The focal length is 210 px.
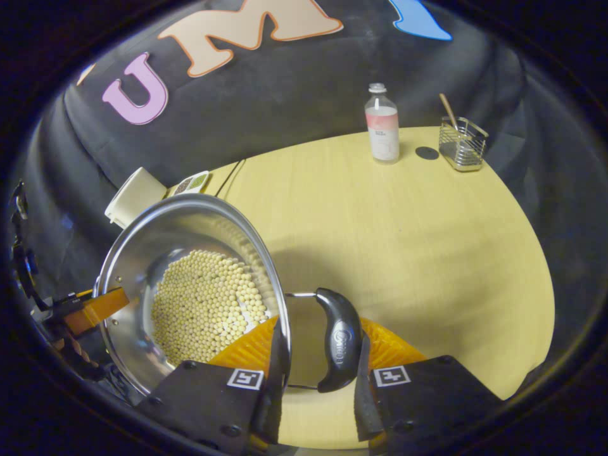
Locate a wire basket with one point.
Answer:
[462, 142]

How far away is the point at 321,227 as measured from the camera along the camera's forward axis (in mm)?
280

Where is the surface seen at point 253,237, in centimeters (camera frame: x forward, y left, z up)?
(12.9, 3.3, -0.7)

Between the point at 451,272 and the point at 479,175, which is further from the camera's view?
the point at 479,175

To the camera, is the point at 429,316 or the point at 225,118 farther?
the point at 225,118

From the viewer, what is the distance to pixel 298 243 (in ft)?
0.899

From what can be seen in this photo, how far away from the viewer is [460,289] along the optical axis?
6.56 inches

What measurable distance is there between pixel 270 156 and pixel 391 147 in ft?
0.938

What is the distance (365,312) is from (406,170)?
265 mm

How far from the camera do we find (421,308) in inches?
6.80

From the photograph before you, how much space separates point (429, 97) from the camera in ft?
1.092

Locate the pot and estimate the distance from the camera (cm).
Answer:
(173, 235), 20.3 cm

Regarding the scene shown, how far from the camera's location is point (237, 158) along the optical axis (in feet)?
1.754

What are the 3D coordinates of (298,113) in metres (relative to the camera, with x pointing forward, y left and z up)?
(0.433, 0.017, 0.324)

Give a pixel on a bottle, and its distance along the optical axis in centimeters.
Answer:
(382, 126), 27.4 centimeters

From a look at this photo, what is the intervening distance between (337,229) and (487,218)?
22.6 centimetres

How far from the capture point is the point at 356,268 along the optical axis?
0.744 ft

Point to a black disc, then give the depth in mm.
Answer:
(426,152), 321 mm

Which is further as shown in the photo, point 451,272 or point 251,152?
point 251,152

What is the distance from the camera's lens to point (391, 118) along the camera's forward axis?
261 mm

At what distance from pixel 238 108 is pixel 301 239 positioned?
0.426 metres
